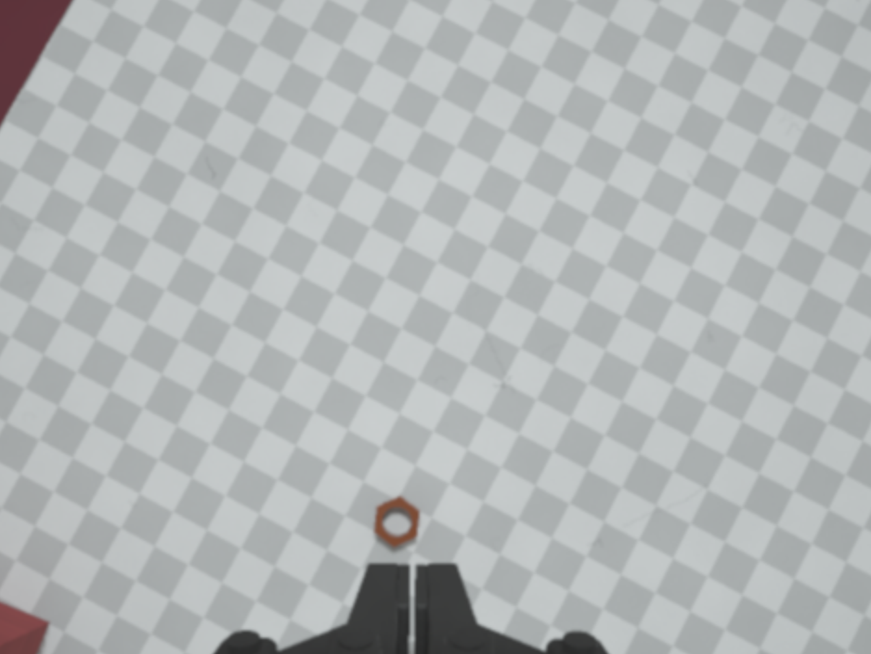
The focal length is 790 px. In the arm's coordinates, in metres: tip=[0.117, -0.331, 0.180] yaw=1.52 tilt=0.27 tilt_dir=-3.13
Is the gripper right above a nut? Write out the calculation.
Nut: pixel (385, 532)
Where the gripper would land: (418, 547)
Offset right in the picture ≈ -0.010 m
Offset up in the picture ≈ 0.005 m
Picture right, in the arm's axes = (cos(yaw), sin(yaw)) = (cos(1.52), sin(1.52)) = (0.051, 0.999)
Picture up, in the arm's axes = (-sin(yaw), cos(yaw)) = (-0.999, 0.051)
Move = offset right × picture right + offset up × picture up = -0.010 × (0.051, 0.999) + 0.005 × (-0.999, 0.051) = (-0.006, -0.010) m
Target = tip + move = (0.117, -0.331) + (-0.006, -0.010) = (0.111, -0.341) m
Distance to move = √((-0.006)² + (-0.010)²) = 0.012 m
Lined up (within 0.02 m)? 0.012 < 0.02, so yes
